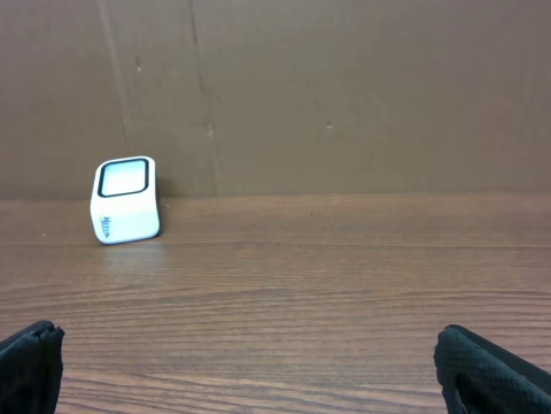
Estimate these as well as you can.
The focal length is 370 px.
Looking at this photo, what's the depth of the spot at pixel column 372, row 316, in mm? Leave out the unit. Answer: 366
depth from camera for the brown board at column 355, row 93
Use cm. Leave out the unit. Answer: 56.1
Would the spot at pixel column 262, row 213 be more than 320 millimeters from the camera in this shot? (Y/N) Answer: Y
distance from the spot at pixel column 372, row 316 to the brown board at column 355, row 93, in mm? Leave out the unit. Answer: 339
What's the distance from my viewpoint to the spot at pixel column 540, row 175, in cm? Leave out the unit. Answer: 58.5
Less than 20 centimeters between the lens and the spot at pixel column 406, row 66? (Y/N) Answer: N
